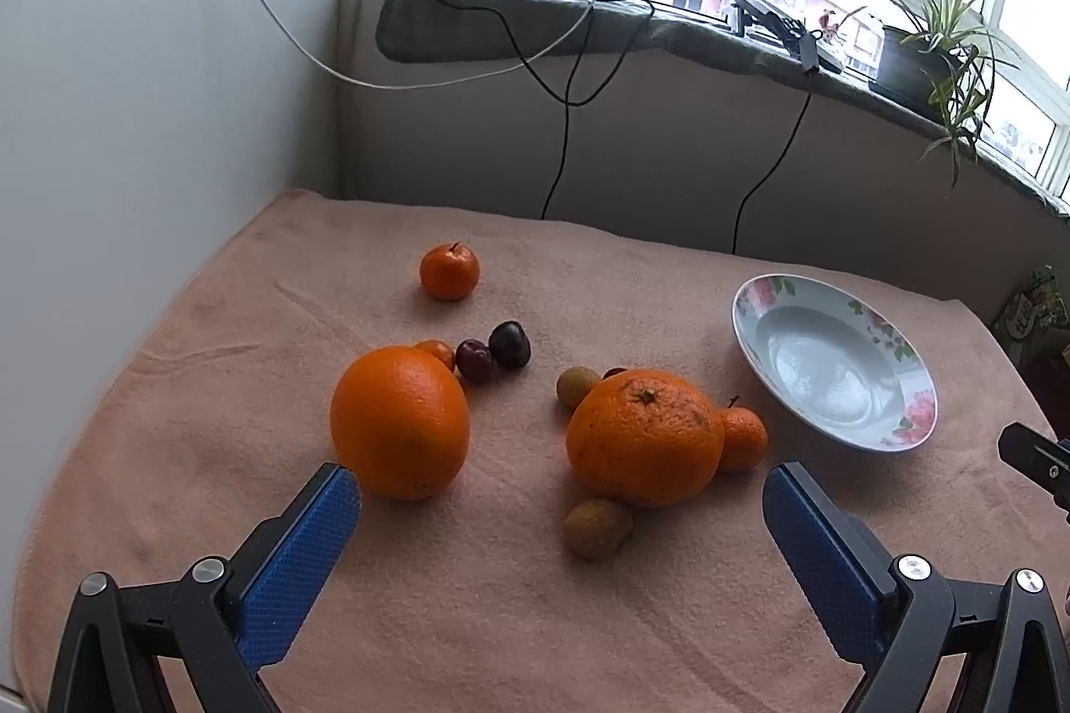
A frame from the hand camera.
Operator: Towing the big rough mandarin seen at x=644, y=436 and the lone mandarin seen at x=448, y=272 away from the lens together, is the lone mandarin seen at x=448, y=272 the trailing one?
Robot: No.
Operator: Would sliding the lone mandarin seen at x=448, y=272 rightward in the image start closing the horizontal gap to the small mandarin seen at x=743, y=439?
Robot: Yes.
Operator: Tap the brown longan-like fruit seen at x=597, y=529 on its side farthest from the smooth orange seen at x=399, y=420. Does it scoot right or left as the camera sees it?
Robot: Left.
